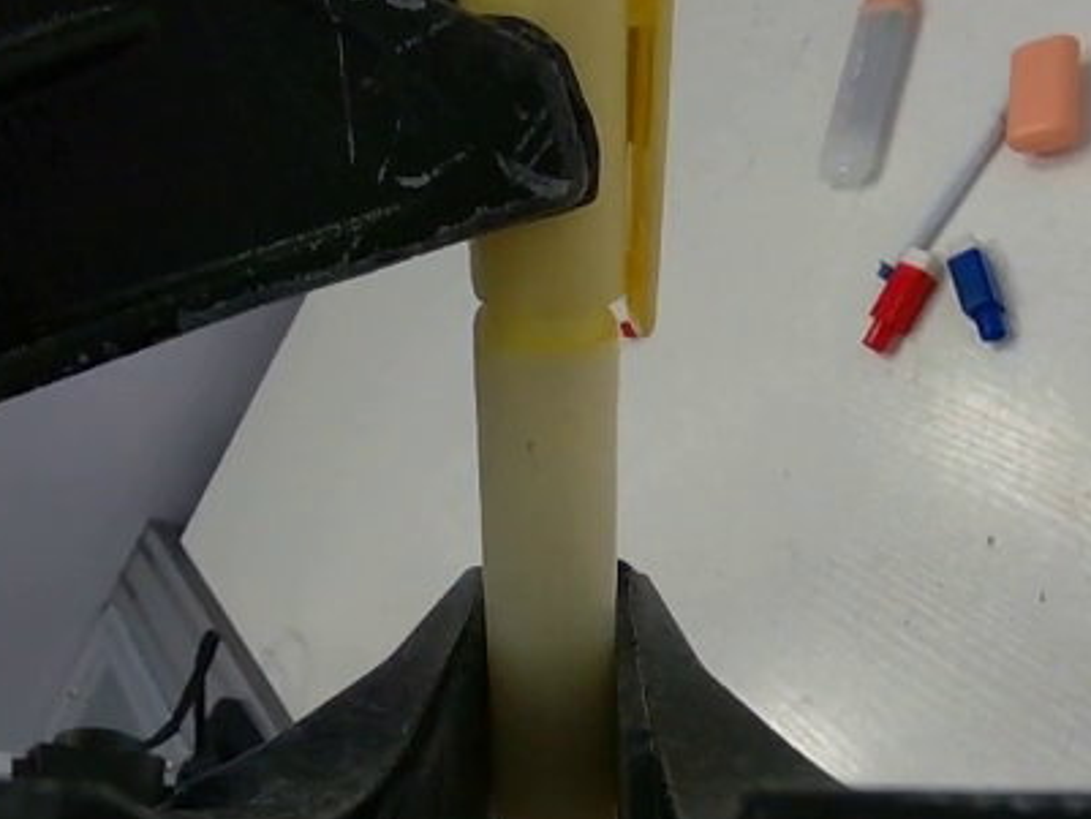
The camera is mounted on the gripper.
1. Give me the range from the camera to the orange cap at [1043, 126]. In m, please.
0.374 m
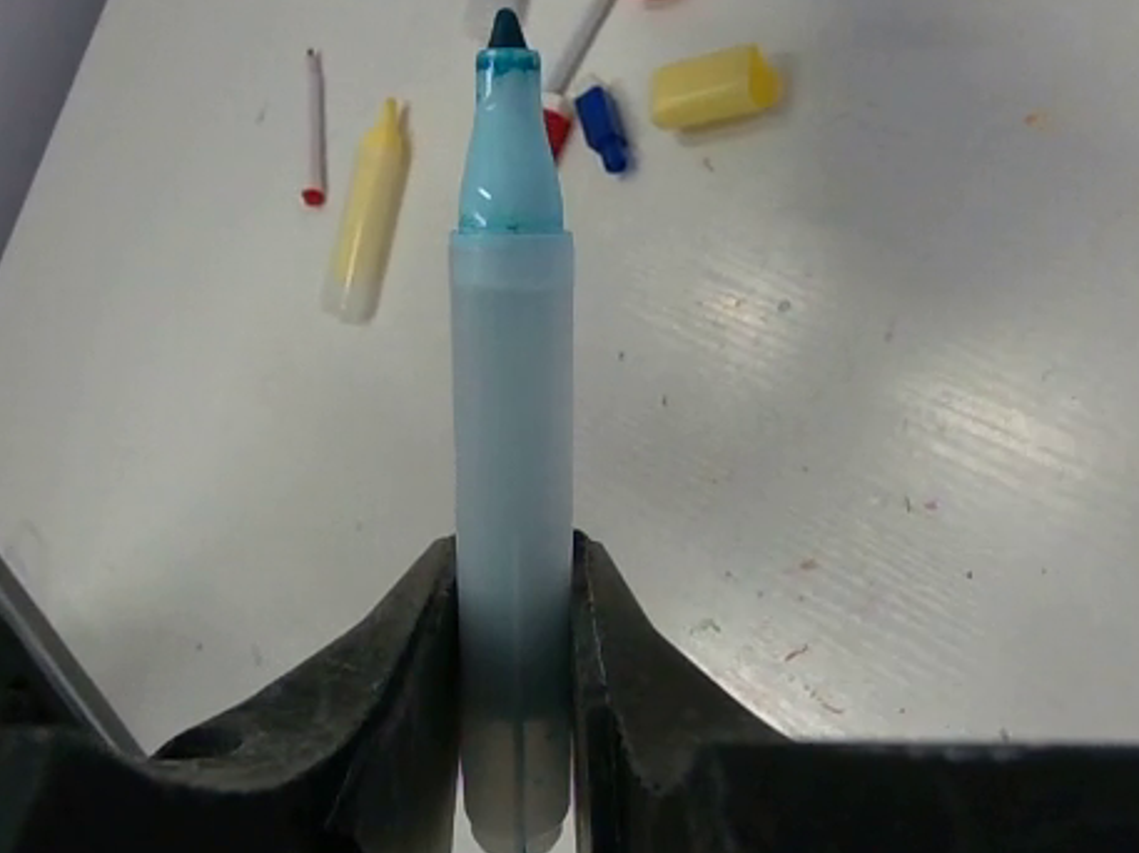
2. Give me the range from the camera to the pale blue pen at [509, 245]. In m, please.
0.105 m
